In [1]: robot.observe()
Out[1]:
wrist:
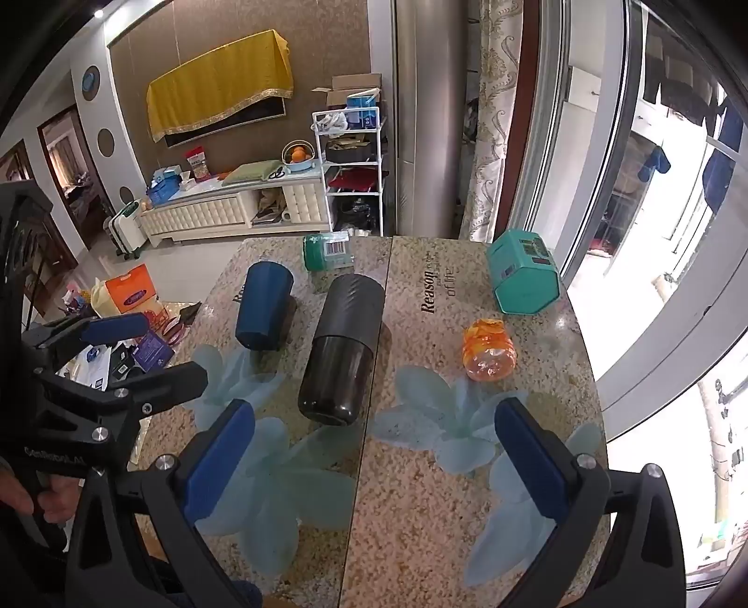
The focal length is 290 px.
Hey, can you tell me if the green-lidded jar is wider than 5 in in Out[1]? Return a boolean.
False
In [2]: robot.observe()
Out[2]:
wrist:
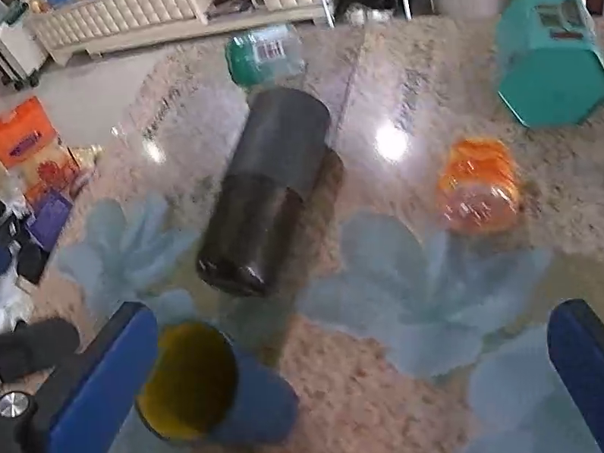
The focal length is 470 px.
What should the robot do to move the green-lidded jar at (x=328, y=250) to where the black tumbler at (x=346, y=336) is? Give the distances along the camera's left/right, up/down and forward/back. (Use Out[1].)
1.7 in right, 5.0 in down, 5.2 in back
